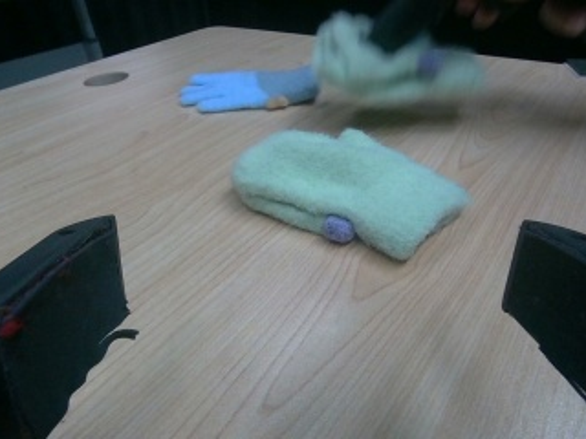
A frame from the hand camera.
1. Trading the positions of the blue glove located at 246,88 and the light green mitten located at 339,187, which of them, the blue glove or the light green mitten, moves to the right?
The blue glove.
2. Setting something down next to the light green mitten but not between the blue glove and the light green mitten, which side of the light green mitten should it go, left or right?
Right.
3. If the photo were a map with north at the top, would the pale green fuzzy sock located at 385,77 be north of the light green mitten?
Yes.
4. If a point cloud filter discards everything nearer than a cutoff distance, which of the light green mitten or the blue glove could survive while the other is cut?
The blue glove.
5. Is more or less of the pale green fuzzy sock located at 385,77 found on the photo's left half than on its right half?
Less.
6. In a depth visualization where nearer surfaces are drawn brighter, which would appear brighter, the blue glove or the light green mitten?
The light green mitten.
